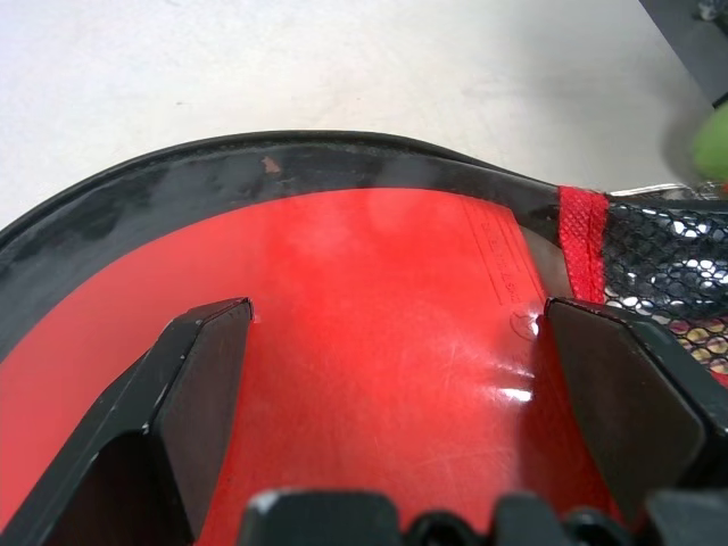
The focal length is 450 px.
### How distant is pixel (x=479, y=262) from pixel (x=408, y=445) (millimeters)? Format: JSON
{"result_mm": 49}

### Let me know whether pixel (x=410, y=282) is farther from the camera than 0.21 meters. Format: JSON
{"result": false}

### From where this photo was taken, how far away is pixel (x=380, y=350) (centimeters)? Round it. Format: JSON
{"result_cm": 10}

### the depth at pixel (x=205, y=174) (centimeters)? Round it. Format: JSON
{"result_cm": 13}

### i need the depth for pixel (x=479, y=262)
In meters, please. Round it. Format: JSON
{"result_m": 0.11}

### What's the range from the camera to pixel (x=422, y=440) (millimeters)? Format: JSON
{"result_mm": 93}

